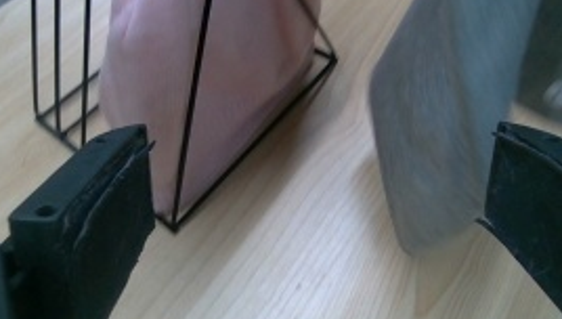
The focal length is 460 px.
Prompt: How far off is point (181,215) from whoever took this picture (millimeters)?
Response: Roughly 304 mm.

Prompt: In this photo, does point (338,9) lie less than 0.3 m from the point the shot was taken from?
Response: No.

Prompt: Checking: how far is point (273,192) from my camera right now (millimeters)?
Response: Roughly 311 mm.

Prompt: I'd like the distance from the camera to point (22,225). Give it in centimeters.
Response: Roughly 6.4 cm.

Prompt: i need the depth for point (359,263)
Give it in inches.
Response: Roughly 11.1 in.

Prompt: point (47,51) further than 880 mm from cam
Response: No.

